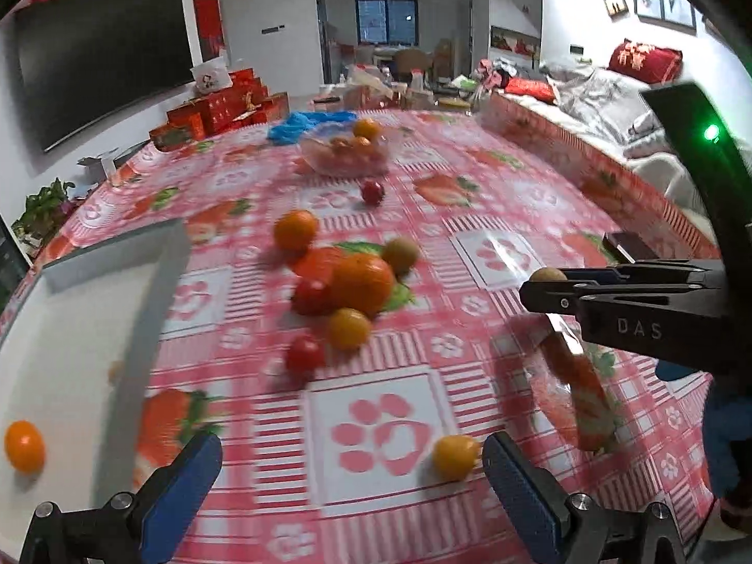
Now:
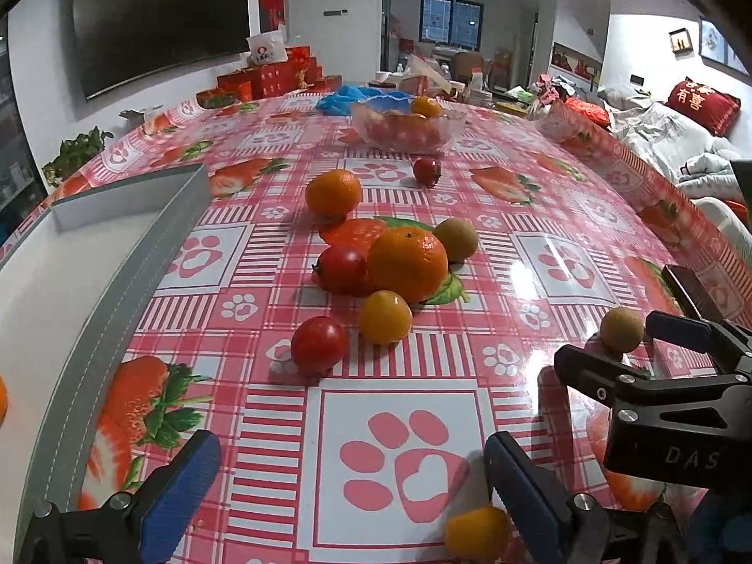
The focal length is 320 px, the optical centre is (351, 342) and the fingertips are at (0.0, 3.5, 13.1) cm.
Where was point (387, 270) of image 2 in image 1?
[345, 292]
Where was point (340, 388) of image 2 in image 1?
[324, 388]
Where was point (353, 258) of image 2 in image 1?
[318, 285]
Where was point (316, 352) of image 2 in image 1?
[302, 364]
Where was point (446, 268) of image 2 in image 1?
[393, 282]
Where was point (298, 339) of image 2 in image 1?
[286, 356]
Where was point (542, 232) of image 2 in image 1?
[480, 228]
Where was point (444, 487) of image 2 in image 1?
[414, 447]
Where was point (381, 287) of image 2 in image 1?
[343, 306]
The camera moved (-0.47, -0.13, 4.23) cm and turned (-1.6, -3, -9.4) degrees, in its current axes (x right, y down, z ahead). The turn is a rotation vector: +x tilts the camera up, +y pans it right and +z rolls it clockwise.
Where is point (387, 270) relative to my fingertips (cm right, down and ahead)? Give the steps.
In image 1: (345, 292)
Lens distortion: small
Without the rotation = (345, 292) rotated by (1.6, 3, 9.4) degrees = (371, 284)
Shift in x = 371 - 387 = -16 px
Pixels from centre = 371 - 351 = 20 px
Depth = (focal length × move right - pixels from centre × move ahead) / shift = (320 × (-0.47) - 20 × 4.23) / (-16) = (-150.4 - 84.6) / (-16) = -235 / (-16) = 14.7 cm
Right of the camera = (x - centre x) × depth / focal length = (387 - 351) × 14.7 / 320 = 1.7 cm
Down from the camera = (y - centre y) × depth / focal length = (270 - 342) × 14.7 / 320 = -3.3 cm
From the fingertips = (right, down, depth) - fingertips = (1.7, -3.3, 14.7) - (0.0, 3.5, 13.1) = (1.7, -6.8, 1.6) cm
Is that point where the fingertips would close? no
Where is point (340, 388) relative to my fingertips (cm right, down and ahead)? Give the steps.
In image 1: (324, 388)
Lens distortion: small
Without the rotation = (324, 388) rotated by (1.6, 3, 9.4) degrees = (334, 375)
Shift in y = 375 - 388 = -13 px
Pixels from centre = 375 - 342 = 33 px
Depth = (focal length × move down - pixels from centre × move ahead) / shift = (320 × (-0.13) - 33 × 4.23) / (-13) = (-41.6 - 139.59) / (-13) = -181.19 / (-13) = 13.9 cm
Right of the camera = (x - centre x) × depth / focal length = (340 - 351) × 13.9 / 320 = -0.5 cm
Down from the camera = (y - centre y) × depth / focal length = (388 - 342) × 13.9 / 320 = 2.0 cm
From the fingertips = (right, down, depth) - fingertips = (-0.5, 2.0, 13.9) - (0.0, 3.5, 13.1) = (-0.5, -1.5, 0.8) cm
Is that point where the fingertips would close? maybe
